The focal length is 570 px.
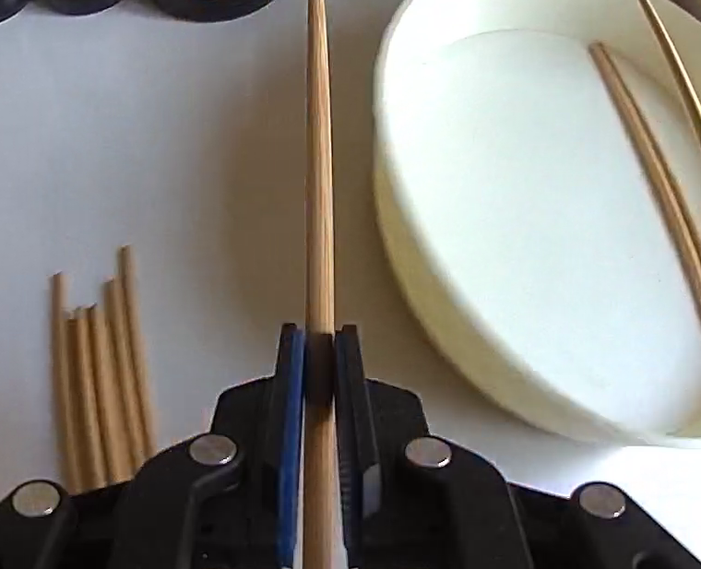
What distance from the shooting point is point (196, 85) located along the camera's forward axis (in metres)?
0.308

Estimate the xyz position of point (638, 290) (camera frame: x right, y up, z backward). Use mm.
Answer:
(154, -7, -275)

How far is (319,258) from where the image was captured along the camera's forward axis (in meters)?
0.135

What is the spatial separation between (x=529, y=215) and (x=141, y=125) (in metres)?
0.217

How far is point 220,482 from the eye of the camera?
0.247 feet

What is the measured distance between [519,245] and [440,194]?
0.048 metres

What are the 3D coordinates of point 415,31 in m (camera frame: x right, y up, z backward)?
(0.035, 0.129, -0.270)

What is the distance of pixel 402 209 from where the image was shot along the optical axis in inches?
8.03

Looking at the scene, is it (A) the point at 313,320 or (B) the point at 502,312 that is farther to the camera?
(B) the point at 502,312

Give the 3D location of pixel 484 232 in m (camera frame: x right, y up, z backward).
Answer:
(0.066, 0.024, -0.273)

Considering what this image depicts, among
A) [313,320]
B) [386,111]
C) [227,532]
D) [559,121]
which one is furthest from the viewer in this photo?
[559,121]

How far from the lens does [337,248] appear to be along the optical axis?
285 mm

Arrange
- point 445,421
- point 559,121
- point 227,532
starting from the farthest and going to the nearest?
point 559,121 > point 445,421 > point 227,532

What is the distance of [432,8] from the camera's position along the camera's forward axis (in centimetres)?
27.3

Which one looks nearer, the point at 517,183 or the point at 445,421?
the point at 445,421

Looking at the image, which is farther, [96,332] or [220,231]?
[220,231]

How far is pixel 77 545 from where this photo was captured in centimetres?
6.4

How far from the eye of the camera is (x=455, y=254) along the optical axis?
0.266 meters

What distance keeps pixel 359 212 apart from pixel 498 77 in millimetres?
122

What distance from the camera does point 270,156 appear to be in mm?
298

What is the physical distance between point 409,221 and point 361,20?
0.699ft

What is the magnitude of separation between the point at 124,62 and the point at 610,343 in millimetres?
318

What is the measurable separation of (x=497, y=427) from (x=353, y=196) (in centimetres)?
14.0
